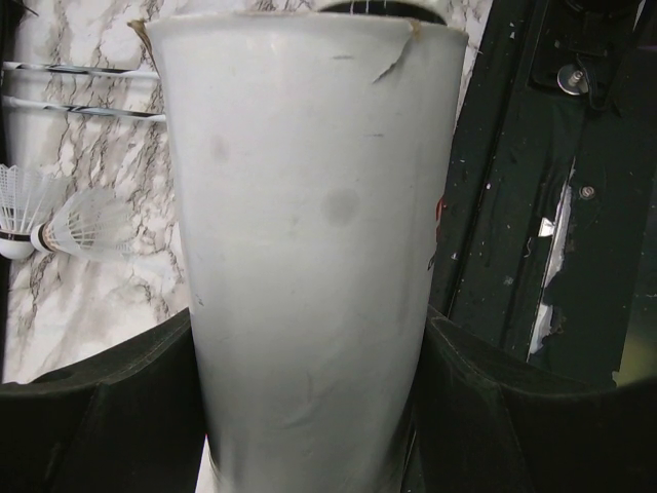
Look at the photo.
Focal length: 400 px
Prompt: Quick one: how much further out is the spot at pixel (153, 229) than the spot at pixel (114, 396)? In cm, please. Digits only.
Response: 28

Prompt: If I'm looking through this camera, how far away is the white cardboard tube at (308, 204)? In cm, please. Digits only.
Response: 7

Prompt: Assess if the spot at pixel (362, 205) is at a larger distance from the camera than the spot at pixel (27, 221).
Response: No.

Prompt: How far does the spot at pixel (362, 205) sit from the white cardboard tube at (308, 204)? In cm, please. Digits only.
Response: 1

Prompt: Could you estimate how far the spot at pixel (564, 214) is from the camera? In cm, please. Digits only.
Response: 31

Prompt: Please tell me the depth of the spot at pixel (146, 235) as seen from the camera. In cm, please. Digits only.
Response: 35

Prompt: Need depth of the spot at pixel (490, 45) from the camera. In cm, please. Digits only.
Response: 35

